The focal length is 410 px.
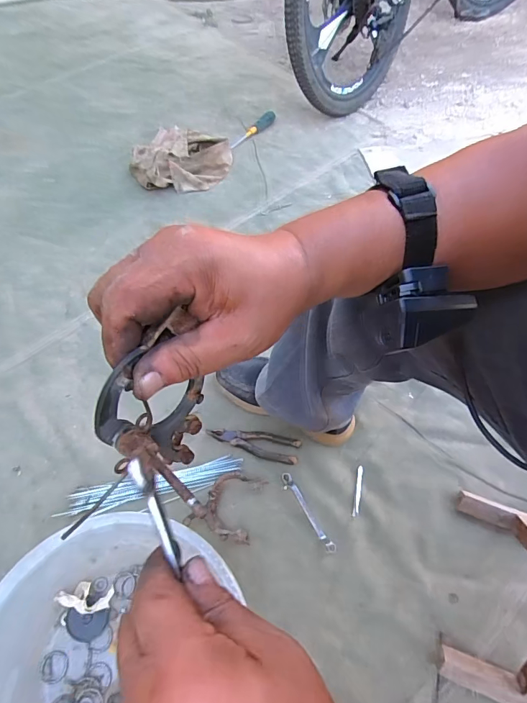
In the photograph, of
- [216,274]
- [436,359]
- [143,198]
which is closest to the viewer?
[216,274]

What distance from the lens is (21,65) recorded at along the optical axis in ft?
4.04

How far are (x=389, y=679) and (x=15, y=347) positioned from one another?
841 millimetres

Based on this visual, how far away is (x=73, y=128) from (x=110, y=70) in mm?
333

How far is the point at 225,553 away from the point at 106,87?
1.34 metres

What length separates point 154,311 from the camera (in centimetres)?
19.1

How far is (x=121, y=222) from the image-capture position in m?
0.97

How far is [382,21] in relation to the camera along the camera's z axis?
3.471 ft

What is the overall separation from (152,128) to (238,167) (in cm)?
28.5

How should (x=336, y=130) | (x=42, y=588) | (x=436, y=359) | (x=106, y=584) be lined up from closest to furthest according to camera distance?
(x=436, y=359), (x=42, y=588), (x=106, y=584), (x=336, y=130)

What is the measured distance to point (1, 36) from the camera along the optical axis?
1332 mm

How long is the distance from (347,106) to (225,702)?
141.5 cm

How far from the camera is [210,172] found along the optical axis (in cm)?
109.7

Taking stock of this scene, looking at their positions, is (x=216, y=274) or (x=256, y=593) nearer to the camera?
(x=216, y=274)

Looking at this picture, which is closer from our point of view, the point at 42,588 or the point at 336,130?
the point at 42,588

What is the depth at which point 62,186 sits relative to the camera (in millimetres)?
1018

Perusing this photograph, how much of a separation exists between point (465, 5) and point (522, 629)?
168.0 centimetres

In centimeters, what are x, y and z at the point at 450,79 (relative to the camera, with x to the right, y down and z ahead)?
(61.6, -89.7, 138.6)

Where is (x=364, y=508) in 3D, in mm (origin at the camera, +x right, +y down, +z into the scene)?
(168, 261, 686)

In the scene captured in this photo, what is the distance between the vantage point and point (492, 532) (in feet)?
2.19

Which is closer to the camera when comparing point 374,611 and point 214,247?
point 214,247

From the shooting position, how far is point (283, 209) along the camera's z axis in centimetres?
104.6

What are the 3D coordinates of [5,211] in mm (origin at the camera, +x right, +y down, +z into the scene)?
(-618, -333, 964)
